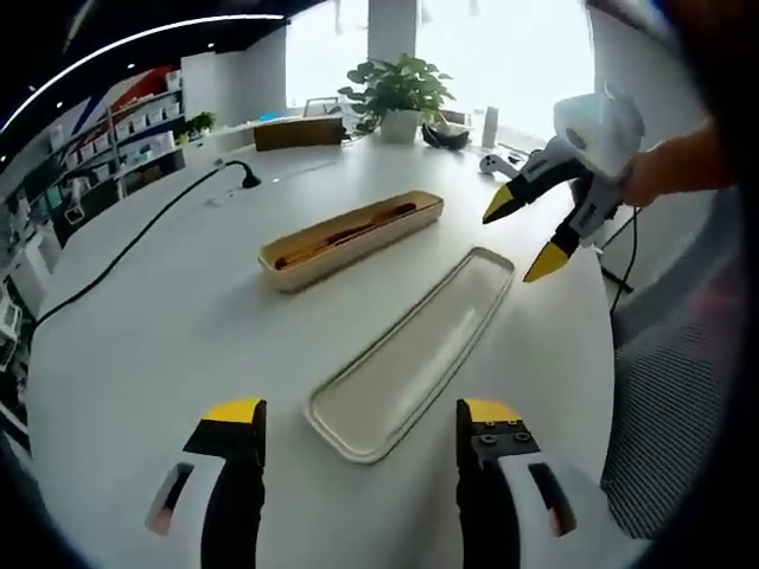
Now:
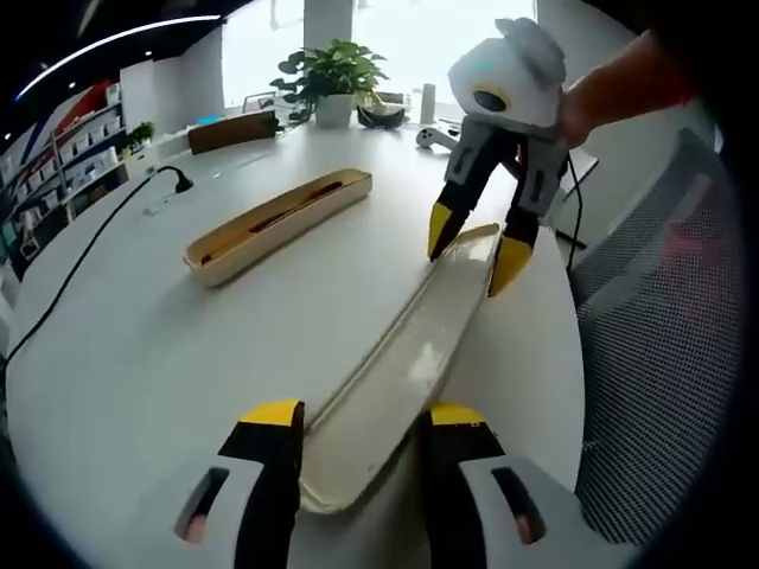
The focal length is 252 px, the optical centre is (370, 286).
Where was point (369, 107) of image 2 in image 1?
[434, 125]
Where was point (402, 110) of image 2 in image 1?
[466, 133]
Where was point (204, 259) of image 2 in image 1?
[278, 262]
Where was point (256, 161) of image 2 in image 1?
[324, 167]
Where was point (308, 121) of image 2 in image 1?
[374, 133]
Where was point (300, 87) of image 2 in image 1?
[368, 98]
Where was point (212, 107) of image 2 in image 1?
[274, 105]
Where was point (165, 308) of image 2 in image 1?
[230, 304]
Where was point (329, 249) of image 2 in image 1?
[401, 271]
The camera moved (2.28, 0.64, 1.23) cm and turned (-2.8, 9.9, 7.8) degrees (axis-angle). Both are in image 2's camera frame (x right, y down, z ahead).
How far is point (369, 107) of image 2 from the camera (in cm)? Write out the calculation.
Same point in image 1: (434, 125)
Lens distortion: too large to triangulate
Depth by eye ≈ 78.2 cm
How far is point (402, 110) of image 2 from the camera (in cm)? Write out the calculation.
Same point in image 1: (466, 133)
Lens distortion: too large to triangulate
Depth by eye ≈ 72.9 cm
